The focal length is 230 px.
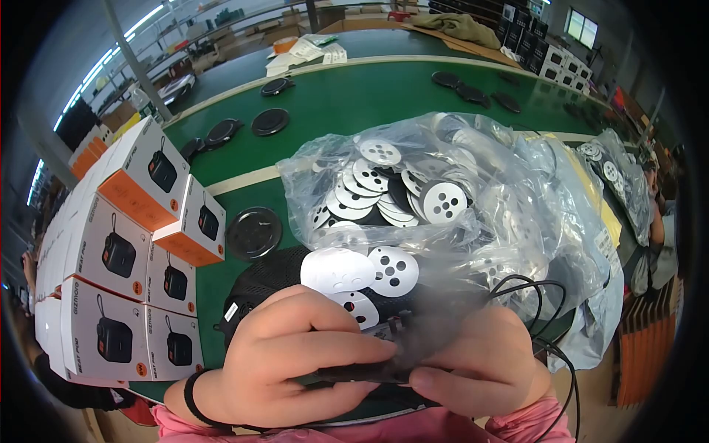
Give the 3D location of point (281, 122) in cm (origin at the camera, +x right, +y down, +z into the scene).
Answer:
(-14.7, -23.4, 46.2)

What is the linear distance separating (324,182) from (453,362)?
0.251m

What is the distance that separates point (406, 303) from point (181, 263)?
0.329 meters

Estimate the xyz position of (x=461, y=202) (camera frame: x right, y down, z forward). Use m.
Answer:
(0.159, -0.032, 0.282)

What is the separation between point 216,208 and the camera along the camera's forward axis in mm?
333

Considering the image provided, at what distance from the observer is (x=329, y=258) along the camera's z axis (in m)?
0.250

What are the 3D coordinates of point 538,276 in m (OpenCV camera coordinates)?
(0.281, 0.074, 0.237)

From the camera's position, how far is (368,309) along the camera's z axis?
0.701 ft

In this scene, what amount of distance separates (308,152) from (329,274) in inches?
8.67

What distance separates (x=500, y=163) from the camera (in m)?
0.296

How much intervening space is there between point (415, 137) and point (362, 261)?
0.750 feet

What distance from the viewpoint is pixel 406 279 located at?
22.9 cm

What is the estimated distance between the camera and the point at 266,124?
45.9 cm

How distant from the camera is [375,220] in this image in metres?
0.294

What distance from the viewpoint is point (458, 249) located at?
0.219 metres

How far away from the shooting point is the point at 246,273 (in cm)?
29.6

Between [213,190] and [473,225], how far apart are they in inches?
17.58

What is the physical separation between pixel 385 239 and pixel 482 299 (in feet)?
0.453
